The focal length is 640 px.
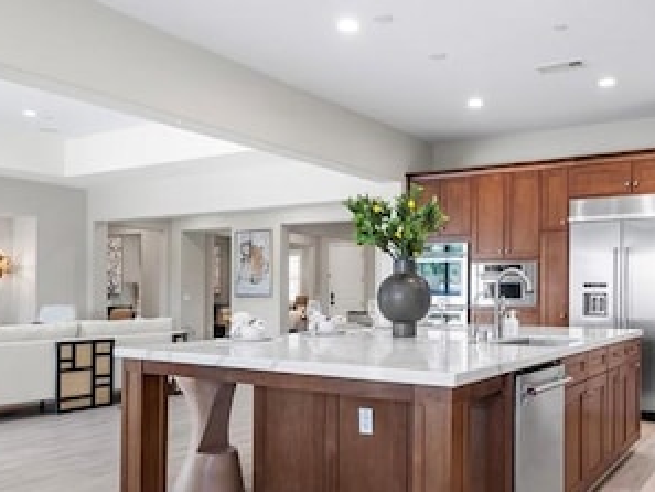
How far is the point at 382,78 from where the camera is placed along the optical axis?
533 centimetres

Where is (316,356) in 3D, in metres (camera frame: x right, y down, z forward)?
(-0.03, 0.44, 2.57)

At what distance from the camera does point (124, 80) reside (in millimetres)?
4411

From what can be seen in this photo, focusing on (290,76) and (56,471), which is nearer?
(56,471)

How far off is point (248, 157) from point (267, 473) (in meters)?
5.25

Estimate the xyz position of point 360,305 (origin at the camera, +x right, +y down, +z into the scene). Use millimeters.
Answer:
(732, 1218, 12877)

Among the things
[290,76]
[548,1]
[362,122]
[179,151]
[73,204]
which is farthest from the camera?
[73,204]

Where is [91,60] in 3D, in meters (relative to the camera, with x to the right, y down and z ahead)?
(-1.37, -1.10, 4.25)

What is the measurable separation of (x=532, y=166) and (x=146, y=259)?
27.8ft

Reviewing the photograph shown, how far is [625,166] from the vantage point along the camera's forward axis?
18.1 feet

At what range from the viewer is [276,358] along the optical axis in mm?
2516

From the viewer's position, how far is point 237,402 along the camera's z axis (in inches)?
258

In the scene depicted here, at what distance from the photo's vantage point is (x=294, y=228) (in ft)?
33.1

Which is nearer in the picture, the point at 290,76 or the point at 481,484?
the point at 481,484

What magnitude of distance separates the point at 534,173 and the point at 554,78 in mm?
1252

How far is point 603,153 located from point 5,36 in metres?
4.93

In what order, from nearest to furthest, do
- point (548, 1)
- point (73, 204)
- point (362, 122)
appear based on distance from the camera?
point (548, 1)
point (362, 122)
point (73, 204)

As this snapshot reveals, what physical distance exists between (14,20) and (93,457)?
2.81 m

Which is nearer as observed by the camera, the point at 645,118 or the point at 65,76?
the point at 65,76

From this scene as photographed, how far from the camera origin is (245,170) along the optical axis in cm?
889

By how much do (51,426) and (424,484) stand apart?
4676 mm

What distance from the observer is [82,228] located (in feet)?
33.6

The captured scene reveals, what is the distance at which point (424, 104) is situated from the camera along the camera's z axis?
236 inches
